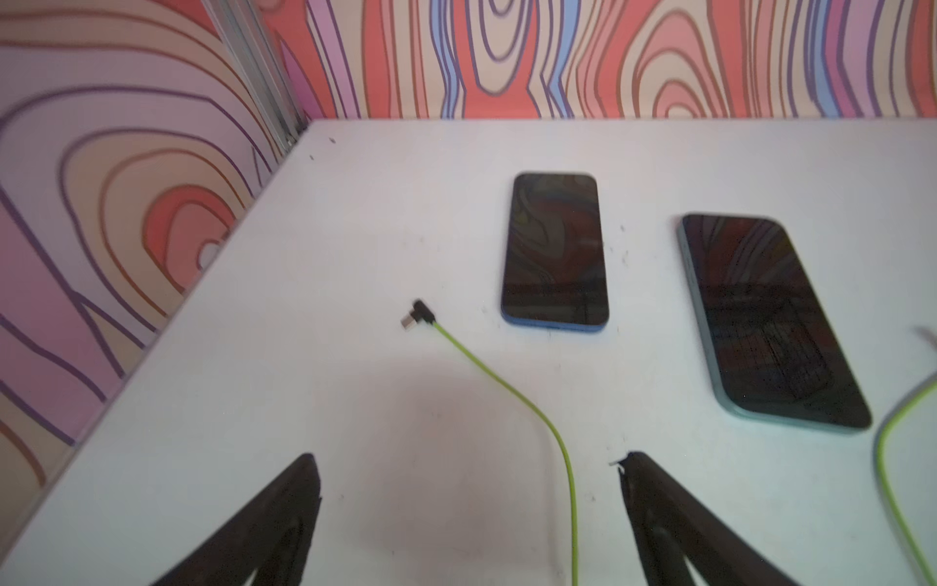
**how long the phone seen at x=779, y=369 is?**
14.1 centimeters.

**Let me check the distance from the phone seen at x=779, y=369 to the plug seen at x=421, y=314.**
20.9 centimeters.

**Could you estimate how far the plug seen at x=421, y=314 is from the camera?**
22.2 centimeters.

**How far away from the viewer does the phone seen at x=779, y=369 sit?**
18.0 centimeters.

